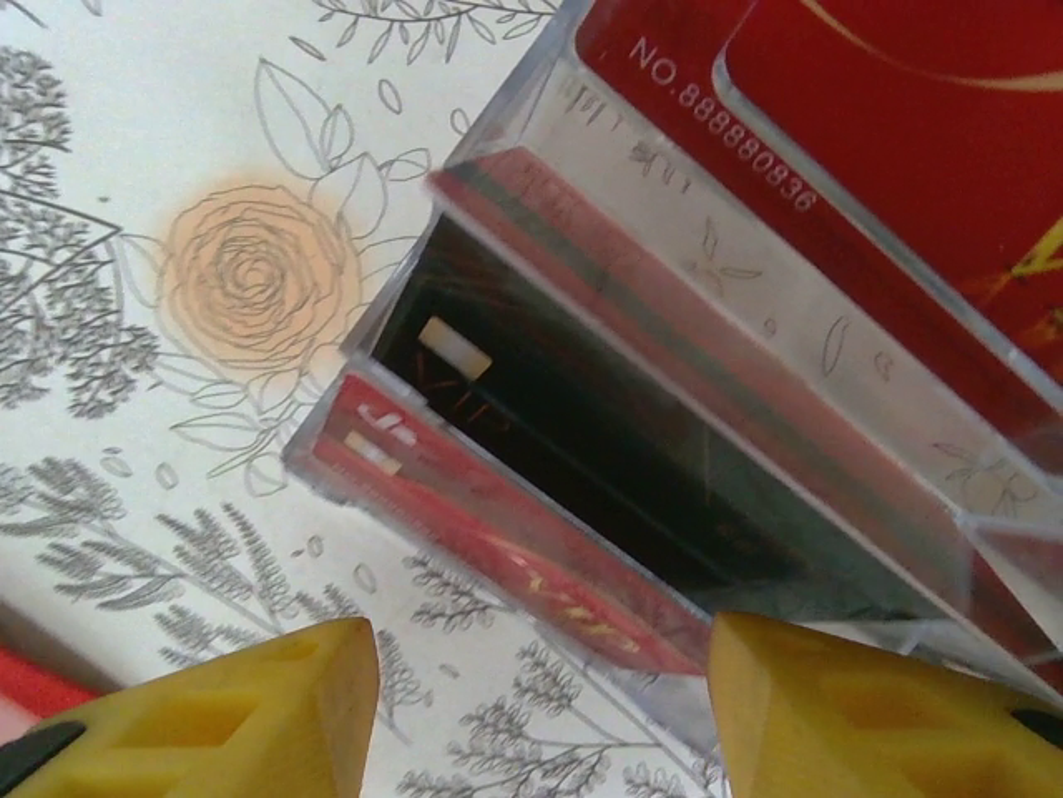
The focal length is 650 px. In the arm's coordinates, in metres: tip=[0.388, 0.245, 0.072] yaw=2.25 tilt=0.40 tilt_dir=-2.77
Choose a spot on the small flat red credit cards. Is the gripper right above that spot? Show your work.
Small flat red credit cards: at (499, 541)
Going straight down, the gripper lands at: (521, 576)
Offset right in the picture ≈ -0.004 m
Offset up in the picture ≈ 0.007 m
Picture right, in the arm's axes = (cos(yaw), sin(yaw)) = (cos(2.25), sin(2.25)) = (-0.628, 0.778)
Picture up, in the arm's axes = (-sin(yaw), cos(yaw)) = (-0.778, -0.628)
Move = offset right × picture right + offset up × picture up = -0.004 × (-0.628, 0.778) + 0.007 × (-0.778, -0.628) = (-0.003, -0.008) m
Goal = tip + move = (0.388, 0.245) + (-0.003, -0.008) = (0.385, 0.237) m
Distance to move = √((-0.003)² + (-0.008)²) = 0.009 m
Lined up (within 0.02 m)? 0.009 < 0.02, so yes
